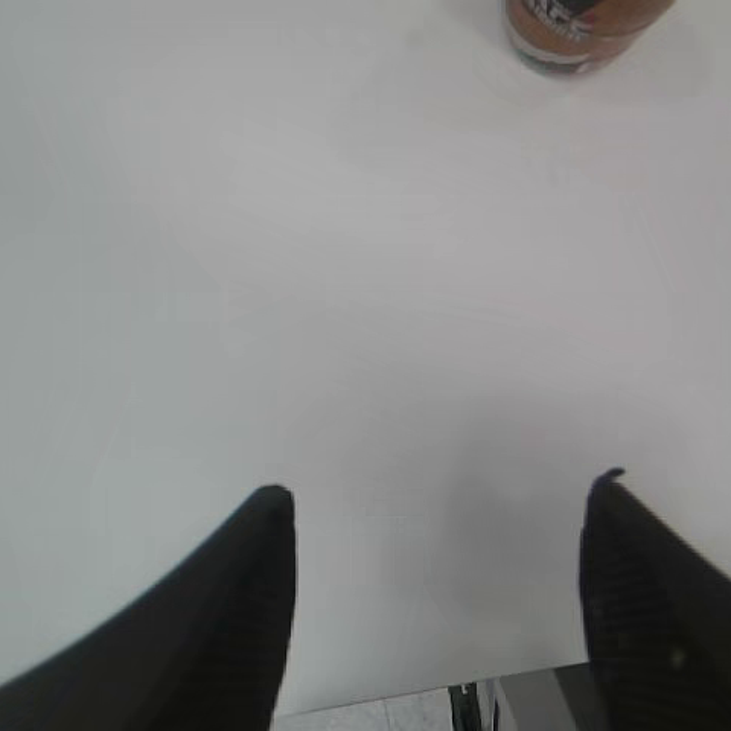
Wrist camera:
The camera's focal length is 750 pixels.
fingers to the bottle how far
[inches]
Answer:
Roughly 8.4 in.
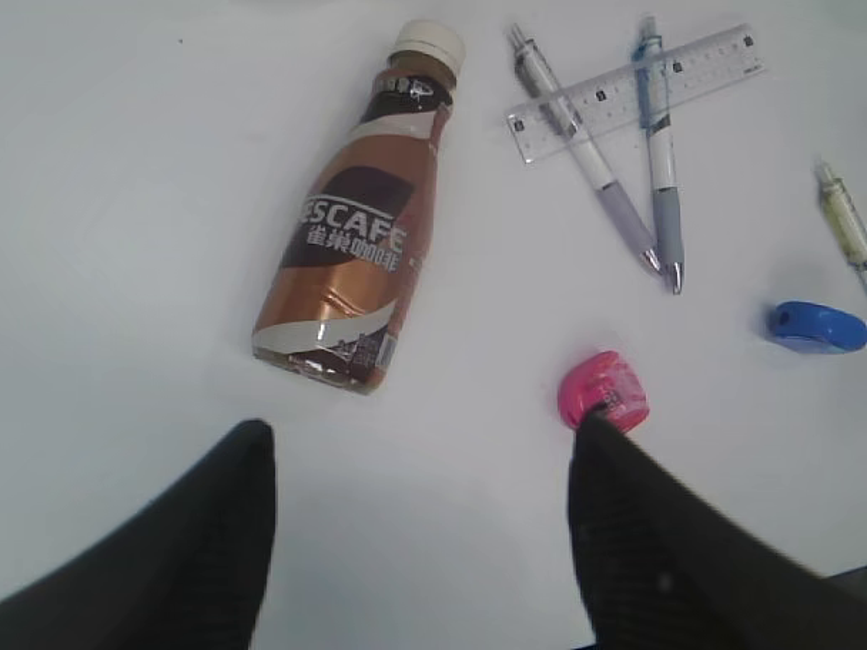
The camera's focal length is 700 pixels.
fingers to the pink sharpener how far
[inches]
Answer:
Roughly 9.5 in.
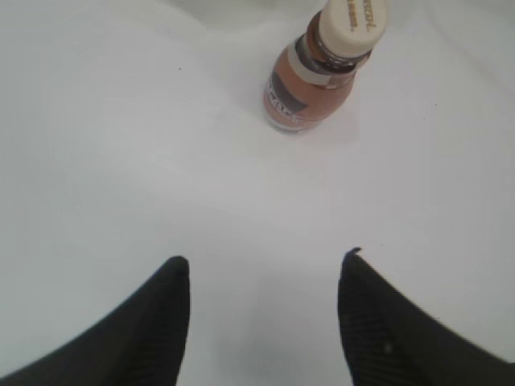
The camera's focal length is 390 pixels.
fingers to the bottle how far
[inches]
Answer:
Roughly 6.2 in.
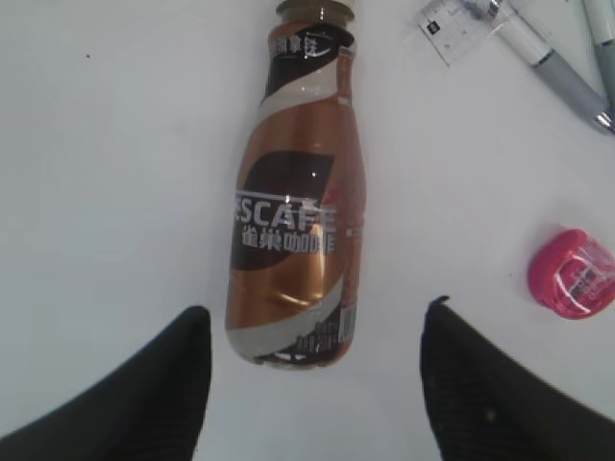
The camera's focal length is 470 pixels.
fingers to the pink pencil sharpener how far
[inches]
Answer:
Roughly 6.7 in.
